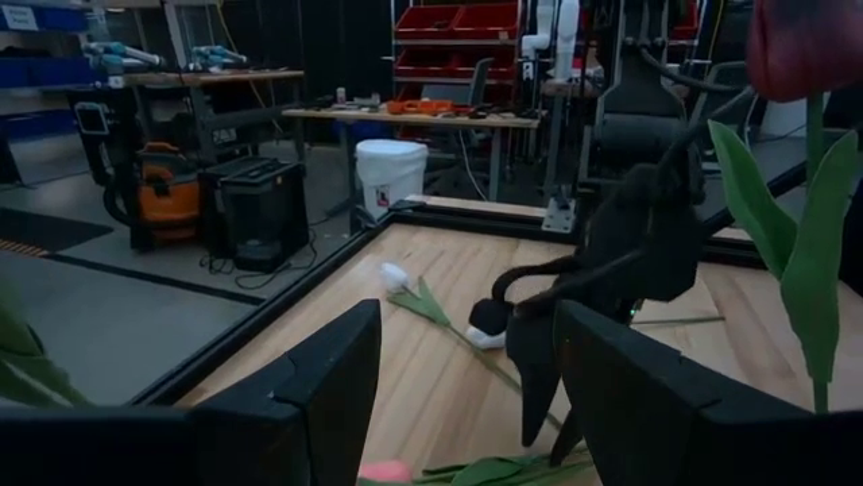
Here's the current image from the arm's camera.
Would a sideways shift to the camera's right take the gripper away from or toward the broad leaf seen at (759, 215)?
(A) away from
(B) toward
B
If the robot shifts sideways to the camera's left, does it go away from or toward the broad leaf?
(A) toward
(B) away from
B
